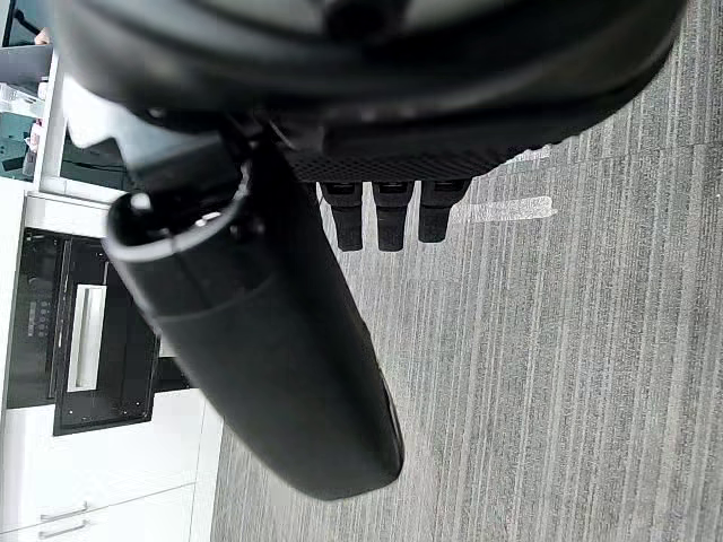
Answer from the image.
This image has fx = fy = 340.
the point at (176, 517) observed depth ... 1477 millimetres.
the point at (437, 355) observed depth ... 776 millimetres.
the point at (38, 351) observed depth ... 1083 millimetres.
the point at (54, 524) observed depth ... 1174 millimetres.
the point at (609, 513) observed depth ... 532 millimetres.
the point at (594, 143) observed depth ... 571 millimetres.
